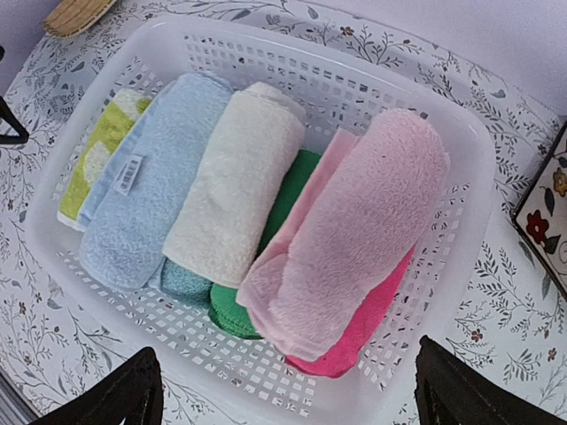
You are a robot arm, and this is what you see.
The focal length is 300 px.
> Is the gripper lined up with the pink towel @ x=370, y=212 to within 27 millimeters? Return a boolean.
false
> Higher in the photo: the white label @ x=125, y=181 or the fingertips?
In the photo, the white label @ x=125, y=181 appears higher than the fingertips.
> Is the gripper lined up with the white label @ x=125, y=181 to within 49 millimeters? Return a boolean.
false
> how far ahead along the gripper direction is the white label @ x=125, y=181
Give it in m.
Roughly 0.129 meters ahead of the tips.
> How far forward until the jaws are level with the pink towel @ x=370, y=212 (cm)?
About 8.1 centimeters.
